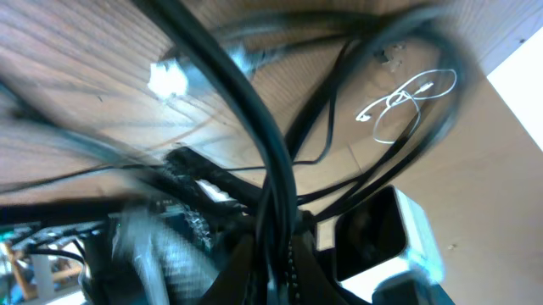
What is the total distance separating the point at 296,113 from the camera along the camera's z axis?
38.7cm

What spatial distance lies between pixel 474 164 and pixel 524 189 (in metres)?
0.122

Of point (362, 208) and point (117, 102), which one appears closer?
point (362, 208)

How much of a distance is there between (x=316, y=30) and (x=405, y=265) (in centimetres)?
18.6

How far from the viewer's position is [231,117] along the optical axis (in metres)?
0.307

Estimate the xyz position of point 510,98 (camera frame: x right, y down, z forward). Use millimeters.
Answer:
(612, -140, 705)

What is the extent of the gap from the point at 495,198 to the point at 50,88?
906 millimetres

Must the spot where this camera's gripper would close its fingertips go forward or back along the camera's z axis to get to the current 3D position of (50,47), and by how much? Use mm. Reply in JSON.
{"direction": "forward", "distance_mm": 44}

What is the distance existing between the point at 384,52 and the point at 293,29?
0.518ft

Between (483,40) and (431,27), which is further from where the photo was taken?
(483,40)

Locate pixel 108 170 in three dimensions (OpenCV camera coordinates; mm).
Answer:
(-183, 20, 302)

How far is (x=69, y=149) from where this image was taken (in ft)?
0.759

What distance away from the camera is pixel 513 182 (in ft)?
2.286

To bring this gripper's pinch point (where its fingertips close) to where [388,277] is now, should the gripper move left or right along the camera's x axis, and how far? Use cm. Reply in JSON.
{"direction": "right", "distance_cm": 4.7}

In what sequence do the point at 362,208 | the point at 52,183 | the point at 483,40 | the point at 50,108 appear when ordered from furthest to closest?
the point at 483,40 → the point at 52,183 → the point at 50,108 → the point at 362,208

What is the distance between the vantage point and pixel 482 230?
711mm

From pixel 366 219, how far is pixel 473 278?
80.9 cm

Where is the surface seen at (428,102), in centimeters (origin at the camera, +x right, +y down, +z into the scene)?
(35.8, -11.8, 63.4)

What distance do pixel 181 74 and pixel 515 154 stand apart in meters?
0.853

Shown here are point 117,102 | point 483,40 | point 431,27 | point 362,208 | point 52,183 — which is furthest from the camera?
point 483,40

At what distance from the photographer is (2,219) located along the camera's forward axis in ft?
0.917

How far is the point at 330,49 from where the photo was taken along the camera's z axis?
26.0 cm

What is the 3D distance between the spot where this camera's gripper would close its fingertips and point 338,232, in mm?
62

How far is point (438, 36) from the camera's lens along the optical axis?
1.107 ft

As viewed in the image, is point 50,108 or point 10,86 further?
point 50,108

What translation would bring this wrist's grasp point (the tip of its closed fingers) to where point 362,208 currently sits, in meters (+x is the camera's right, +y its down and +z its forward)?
(0.046, -0.005, 0.044)

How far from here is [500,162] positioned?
0.709 meters
